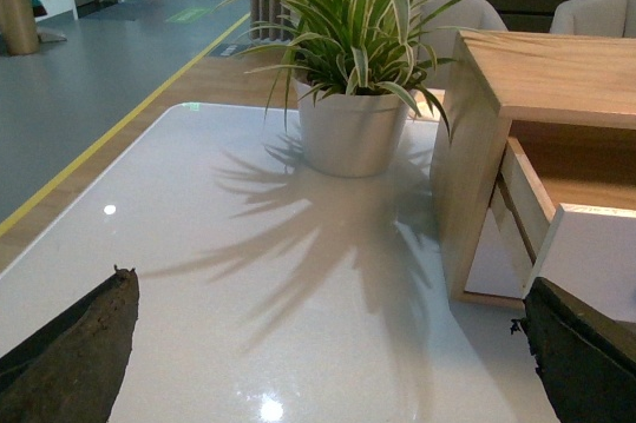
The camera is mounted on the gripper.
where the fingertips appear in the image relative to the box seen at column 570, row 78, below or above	Below
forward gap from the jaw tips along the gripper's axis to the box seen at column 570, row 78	32.6 centimetres
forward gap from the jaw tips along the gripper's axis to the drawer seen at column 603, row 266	13.5 centimetres
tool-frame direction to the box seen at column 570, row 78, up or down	Down
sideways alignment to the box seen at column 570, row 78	Right 24.2 centimetres
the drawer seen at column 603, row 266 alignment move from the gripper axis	Right 17.6 centimetres, down 10.5 centimetres
